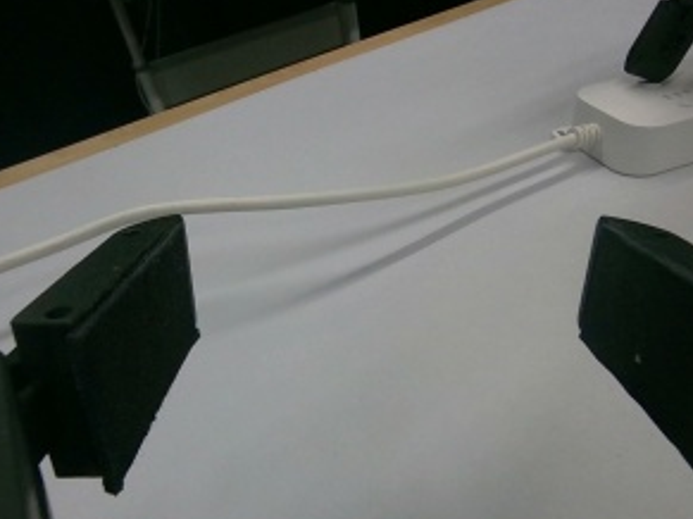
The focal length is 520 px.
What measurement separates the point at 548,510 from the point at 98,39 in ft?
6.390

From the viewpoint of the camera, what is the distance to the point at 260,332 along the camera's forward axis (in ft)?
0.790

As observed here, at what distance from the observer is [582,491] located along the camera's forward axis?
160 mm

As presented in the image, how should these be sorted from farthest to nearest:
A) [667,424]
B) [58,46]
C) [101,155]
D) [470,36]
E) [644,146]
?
[58,46] > [470,36] > [101,155] > [644,146] > [667,424]

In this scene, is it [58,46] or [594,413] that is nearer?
[594,413]

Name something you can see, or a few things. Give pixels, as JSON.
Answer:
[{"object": "cable", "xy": [325, 201]}]

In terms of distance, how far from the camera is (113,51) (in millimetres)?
1730

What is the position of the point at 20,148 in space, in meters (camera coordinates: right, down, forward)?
(-1.080, -0.367, 1.709)

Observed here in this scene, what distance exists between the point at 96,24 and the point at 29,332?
1950 mm

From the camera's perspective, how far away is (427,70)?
19.00 inches

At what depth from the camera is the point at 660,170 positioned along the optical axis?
28.8cm

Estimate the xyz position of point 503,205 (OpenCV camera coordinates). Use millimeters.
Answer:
(89, -30, 291)

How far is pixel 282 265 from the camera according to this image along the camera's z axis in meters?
0.280

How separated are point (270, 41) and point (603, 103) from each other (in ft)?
5.916

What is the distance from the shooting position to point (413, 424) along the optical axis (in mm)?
189

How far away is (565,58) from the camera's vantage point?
0.455m

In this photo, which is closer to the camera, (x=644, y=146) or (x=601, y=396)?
(x=601, y=396)

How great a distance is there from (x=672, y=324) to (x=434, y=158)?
0.910ft
